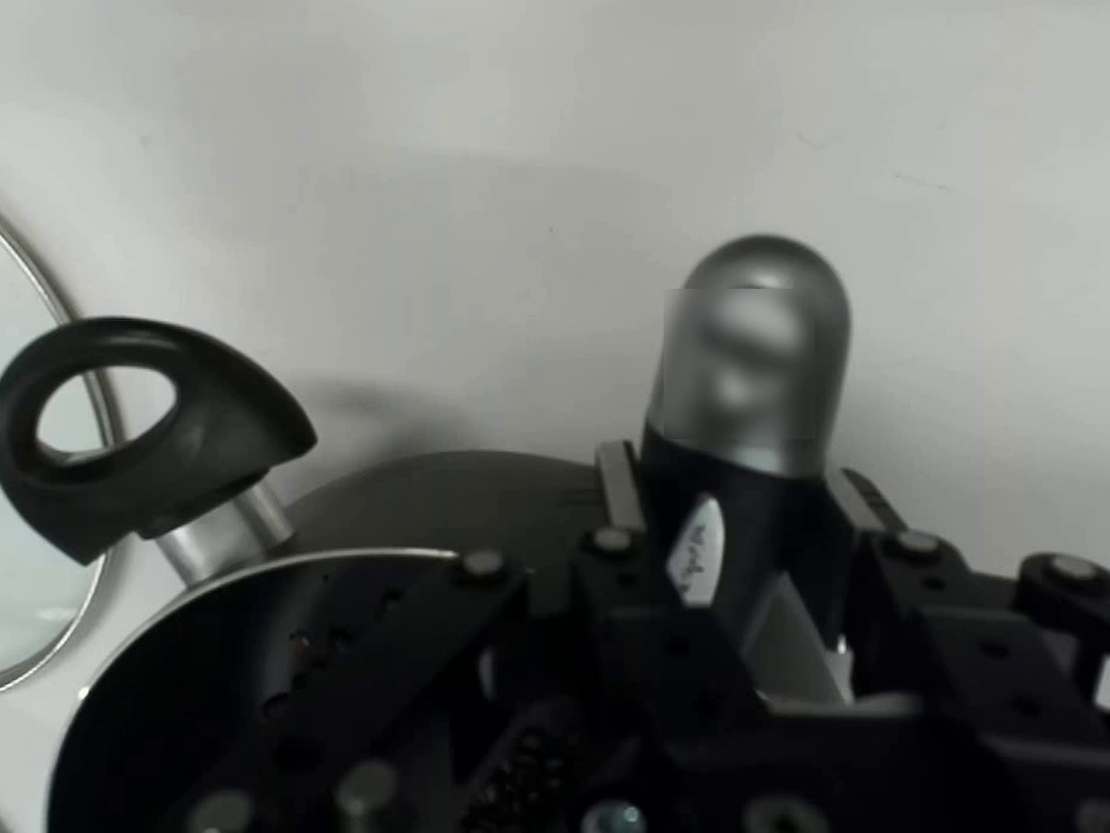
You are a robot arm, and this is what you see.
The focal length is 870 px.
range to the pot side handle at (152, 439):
8.8 inches
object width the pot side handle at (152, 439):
2.9 inches
